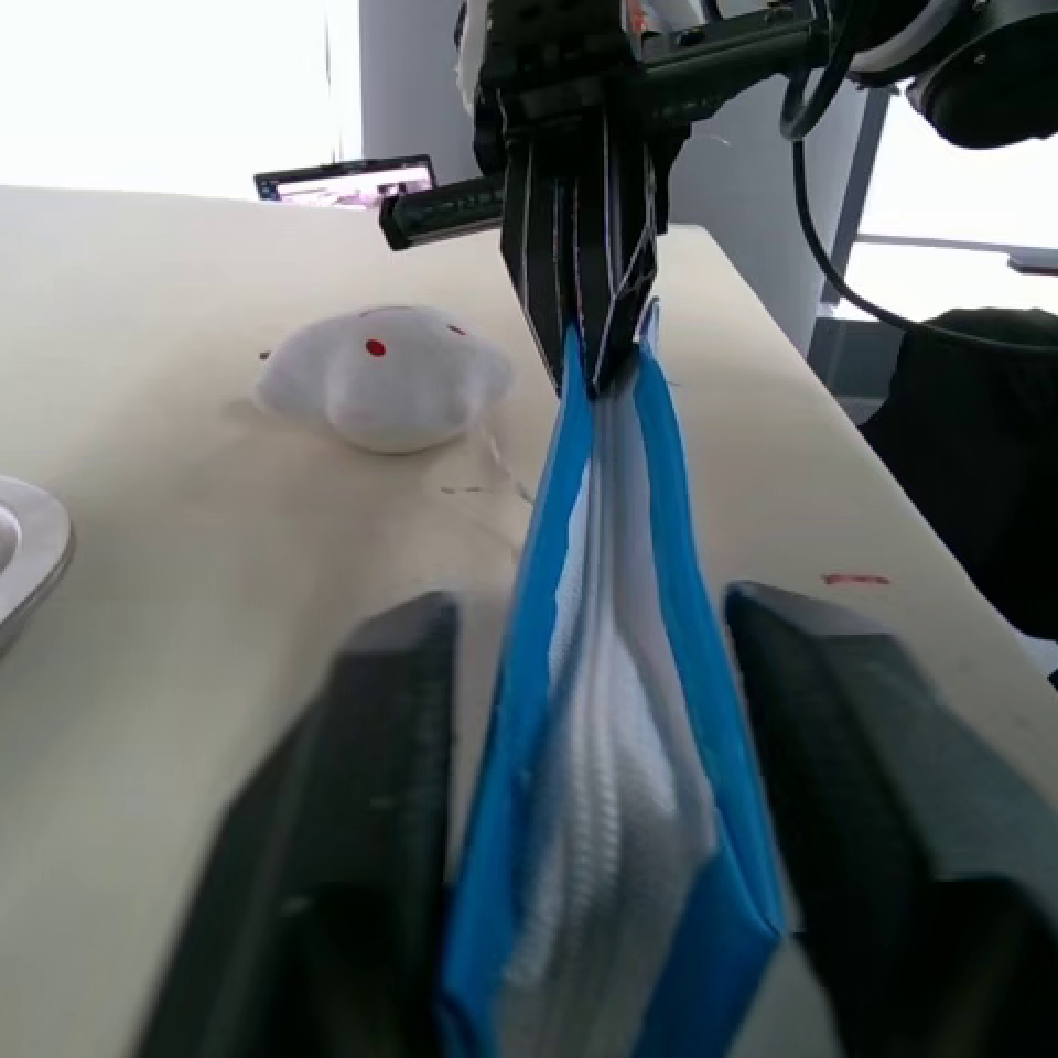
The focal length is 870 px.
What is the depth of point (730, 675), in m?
0.085
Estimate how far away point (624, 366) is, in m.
0.171
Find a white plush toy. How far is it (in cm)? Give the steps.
Position in the image: (384, 378)
Opposite edges: (264, 372), (510, 387)
Span in the image = √((510 - 264)² + (387 - 372)²) = 246 px
True span ≈ 9.0 cm
Depth = focal length · true span / span in the image = 870 · 9.0 / 246 = 31.8 cm
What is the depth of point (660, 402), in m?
0.151
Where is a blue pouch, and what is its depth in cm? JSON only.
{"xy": [611, 772], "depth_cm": 7.9}
